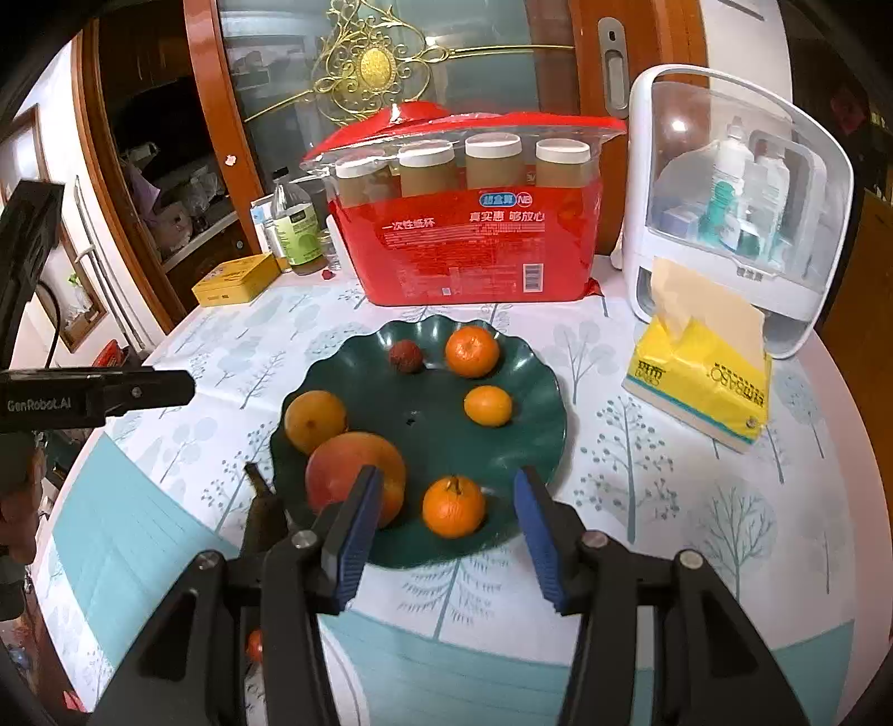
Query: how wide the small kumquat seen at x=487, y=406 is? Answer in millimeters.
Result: 38 mm
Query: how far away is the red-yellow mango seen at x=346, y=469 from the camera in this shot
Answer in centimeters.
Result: 18.8 cm
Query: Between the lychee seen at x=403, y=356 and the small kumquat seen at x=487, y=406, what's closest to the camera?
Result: the small kumquat
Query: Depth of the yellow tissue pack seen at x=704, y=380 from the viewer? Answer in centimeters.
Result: 20.9 cm
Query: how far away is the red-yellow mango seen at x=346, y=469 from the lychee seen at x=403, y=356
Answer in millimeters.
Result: 141 mm
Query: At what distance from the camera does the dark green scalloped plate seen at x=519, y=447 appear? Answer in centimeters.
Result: 24.6 cm
